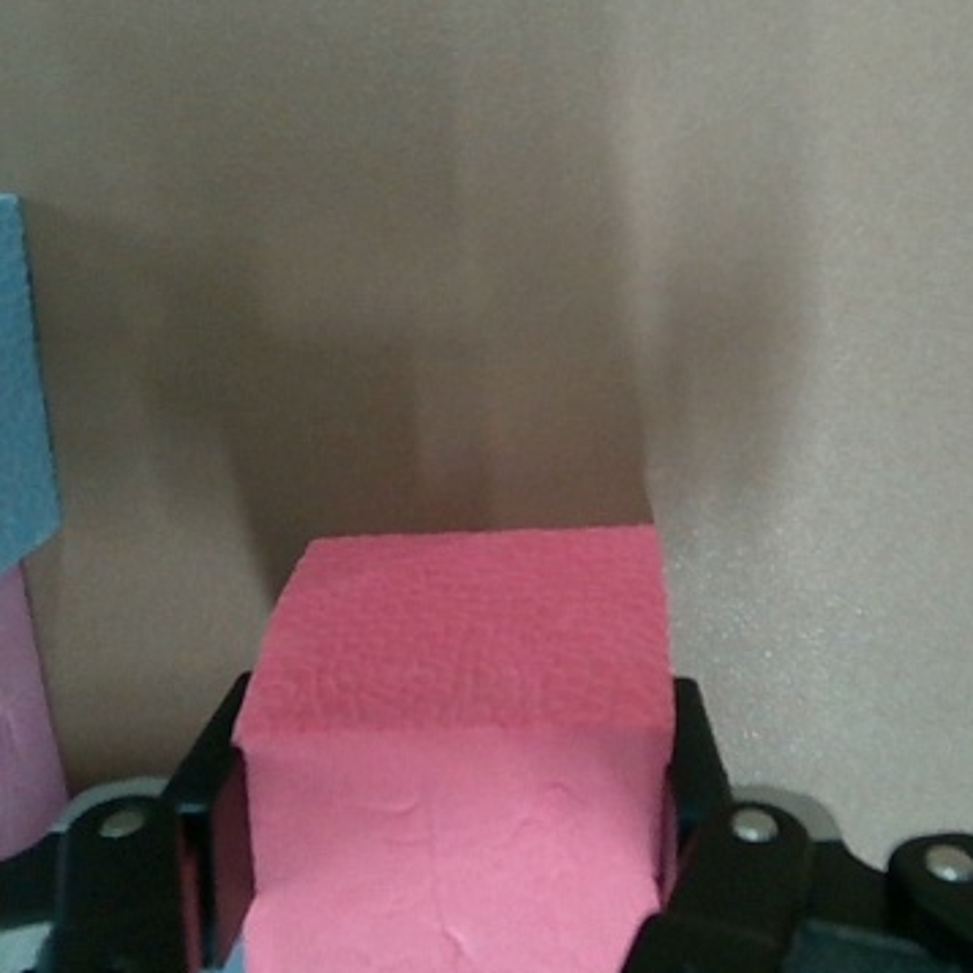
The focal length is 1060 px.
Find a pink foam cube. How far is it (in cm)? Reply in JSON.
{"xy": [459, 718], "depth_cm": 12.8}
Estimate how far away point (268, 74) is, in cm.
16.7
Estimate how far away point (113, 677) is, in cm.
19.5
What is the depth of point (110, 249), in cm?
17.6
